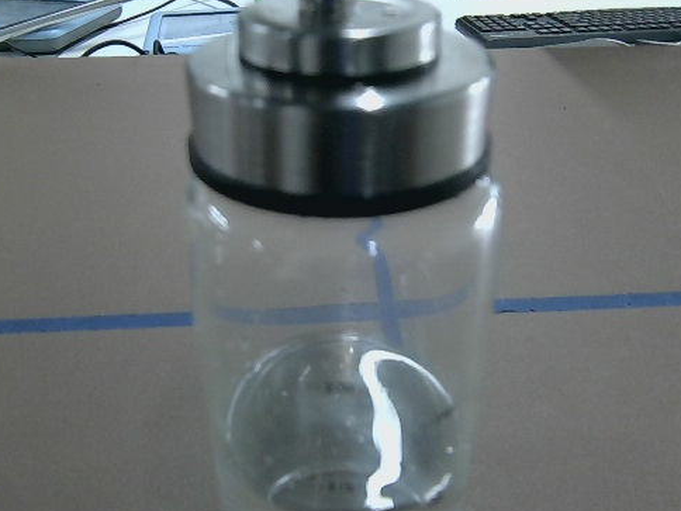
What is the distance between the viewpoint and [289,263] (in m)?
0.15

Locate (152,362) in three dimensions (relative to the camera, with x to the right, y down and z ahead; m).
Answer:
(-0.081, 0.046, 0.281)

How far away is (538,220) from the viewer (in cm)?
38.6

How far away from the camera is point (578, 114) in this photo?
0.52 metres

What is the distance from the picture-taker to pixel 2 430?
0.25 m

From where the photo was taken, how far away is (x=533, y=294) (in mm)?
327

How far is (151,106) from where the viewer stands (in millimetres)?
525

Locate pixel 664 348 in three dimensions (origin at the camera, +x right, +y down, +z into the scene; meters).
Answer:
(0.145, 0.041, 0.296)

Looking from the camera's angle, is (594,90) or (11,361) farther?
(594,90)

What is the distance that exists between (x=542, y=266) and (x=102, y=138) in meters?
0.32

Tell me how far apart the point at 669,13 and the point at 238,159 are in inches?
47.54

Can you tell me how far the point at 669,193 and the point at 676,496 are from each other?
9.39 inches

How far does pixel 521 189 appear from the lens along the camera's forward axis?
0.42 metres

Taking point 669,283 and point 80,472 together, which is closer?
point 80,472

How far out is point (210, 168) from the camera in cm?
10.1

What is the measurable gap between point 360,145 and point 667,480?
0.684ft

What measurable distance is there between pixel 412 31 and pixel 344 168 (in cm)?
2.3

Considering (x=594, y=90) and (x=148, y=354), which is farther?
(x=594, y=90)

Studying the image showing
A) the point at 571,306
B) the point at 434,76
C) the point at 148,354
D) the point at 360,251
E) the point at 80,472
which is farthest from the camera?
the point at 571,306

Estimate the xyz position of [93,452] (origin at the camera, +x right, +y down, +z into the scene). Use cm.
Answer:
(-9.2, 7.3, 24.1)

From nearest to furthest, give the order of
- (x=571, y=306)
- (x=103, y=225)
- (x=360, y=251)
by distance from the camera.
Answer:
1. (x=360, y=251)
2. (x=571, y=306)
3. (x=103, y=225)

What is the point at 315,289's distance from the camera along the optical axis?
0.15 meters

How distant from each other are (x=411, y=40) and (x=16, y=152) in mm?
429
